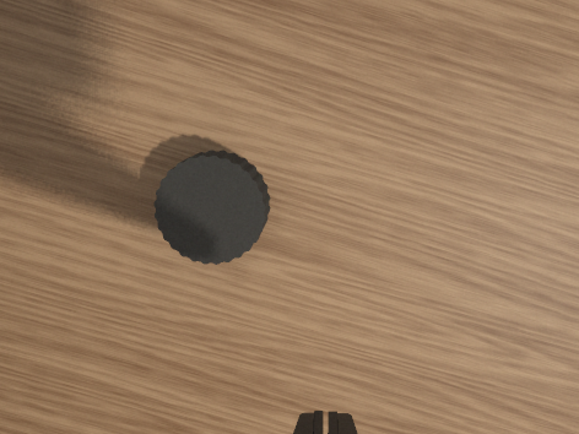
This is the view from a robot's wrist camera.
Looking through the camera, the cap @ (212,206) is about 17.7 centimetres away.
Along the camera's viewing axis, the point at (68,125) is 18.9 centimetres out.
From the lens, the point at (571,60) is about 17.4 centimetres away.
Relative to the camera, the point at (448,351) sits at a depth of 19.7 centimetres.
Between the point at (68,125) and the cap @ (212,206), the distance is 5.4 centimetres.
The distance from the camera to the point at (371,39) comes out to 17.7 centimetres.
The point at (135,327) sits 20.3 centimetres from the camera.
